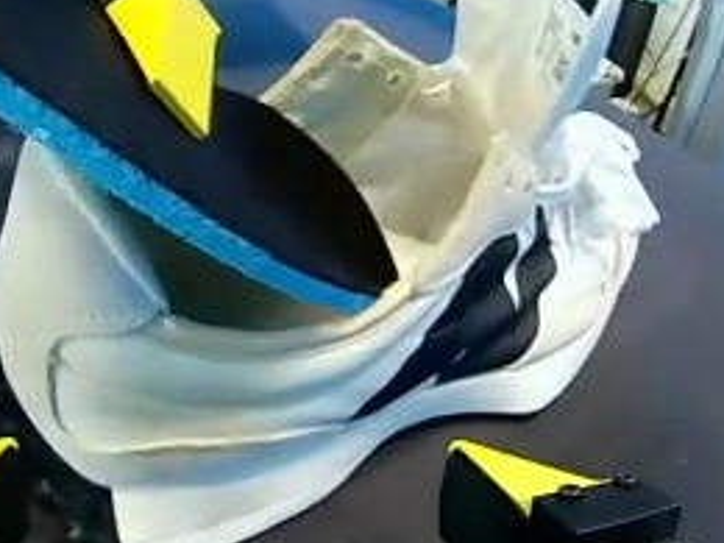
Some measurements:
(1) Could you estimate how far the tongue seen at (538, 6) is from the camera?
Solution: about 16.9 cm
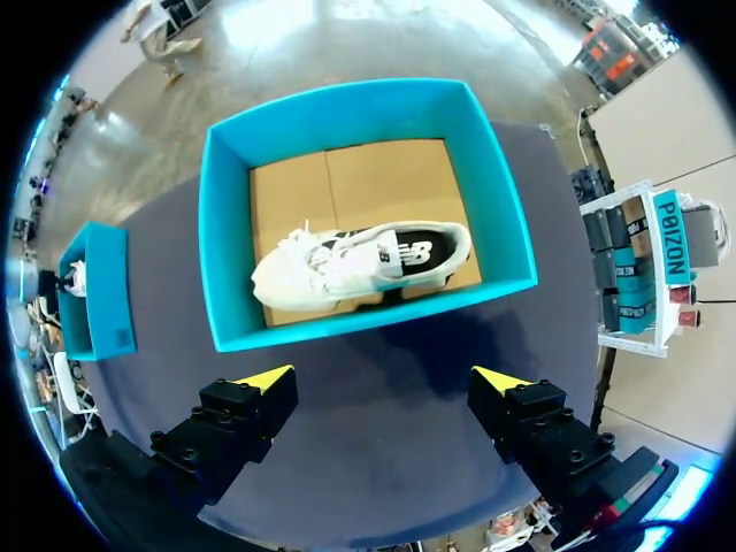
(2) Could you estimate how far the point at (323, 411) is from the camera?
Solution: about 35.5 cm
